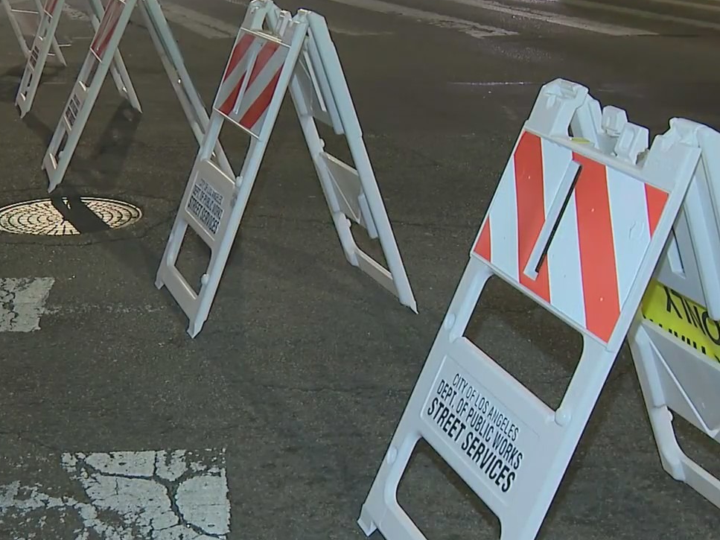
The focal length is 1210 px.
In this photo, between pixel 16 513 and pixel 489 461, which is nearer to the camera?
pixel 489 461

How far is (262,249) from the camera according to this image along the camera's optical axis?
6.56 meters

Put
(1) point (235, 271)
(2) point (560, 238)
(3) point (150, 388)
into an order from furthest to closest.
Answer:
1. (1) point (235, 271)
2. (3) point (150, 388)
3. (2) point (560, 238)

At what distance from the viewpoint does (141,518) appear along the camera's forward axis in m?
3.78

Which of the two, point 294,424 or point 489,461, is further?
point 294,424

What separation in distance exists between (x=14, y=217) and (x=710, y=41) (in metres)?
11.1

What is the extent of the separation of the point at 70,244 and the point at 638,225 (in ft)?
14.2

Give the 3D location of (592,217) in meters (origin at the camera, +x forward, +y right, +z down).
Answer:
(3.10, 0.60, -0.14)

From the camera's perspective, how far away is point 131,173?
820 centimetres

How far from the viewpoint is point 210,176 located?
5536 mm

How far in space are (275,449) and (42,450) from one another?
79cm

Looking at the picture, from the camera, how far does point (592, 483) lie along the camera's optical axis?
4.01 metres

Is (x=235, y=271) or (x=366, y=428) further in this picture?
(x=235, y=271)

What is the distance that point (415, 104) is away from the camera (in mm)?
10825

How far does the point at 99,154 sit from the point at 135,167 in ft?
1.71

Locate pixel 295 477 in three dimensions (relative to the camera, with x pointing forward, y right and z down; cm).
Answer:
(406, -21, 69)

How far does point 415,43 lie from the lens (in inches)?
592

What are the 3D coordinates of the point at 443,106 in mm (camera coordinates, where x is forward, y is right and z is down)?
(10727, 744, -1454)

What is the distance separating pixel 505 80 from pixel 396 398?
8046mm

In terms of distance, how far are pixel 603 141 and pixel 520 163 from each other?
297 mm

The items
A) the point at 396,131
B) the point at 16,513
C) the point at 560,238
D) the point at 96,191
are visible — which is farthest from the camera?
the point at 396,131

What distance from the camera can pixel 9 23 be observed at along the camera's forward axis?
17.2 meters

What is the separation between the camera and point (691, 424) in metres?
4.17
